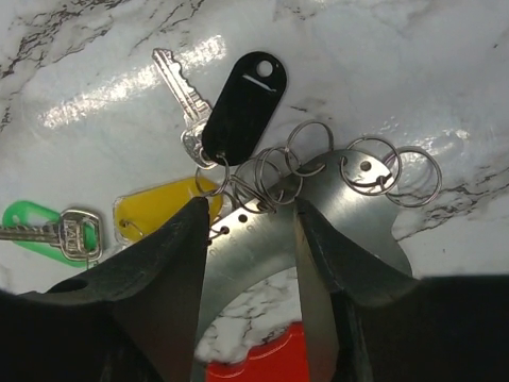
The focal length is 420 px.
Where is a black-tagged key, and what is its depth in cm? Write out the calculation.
Location: (255, 87)
Edge pixels: (217, 162), (270, 55)
Apparent span = sqrt((270 - 217)^2 + (162 - 55)^2) = 119 px
Actual span: about 4.9 cm
Distance from the camera = focal length * actual span / apparent span = 420 * 4.9 / 119 = 17.3 cm
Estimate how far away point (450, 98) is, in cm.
15.8
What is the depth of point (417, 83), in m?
0.158
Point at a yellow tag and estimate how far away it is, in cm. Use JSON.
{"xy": [141, 212], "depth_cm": 18.5}
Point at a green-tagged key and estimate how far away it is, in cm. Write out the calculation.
Location: (68, 238)
Edge pixels: (4, 213), (101, 245)
Apparent span = sqrt((101 - 4)^2 + (245 - 213)^2) = 102 px
Actual span: about 5.0 cm
Distance from the camera = focal length * actual span / apparent span = 420 * 5.0 / 102 = 20.6 cm
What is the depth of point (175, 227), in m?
0.112
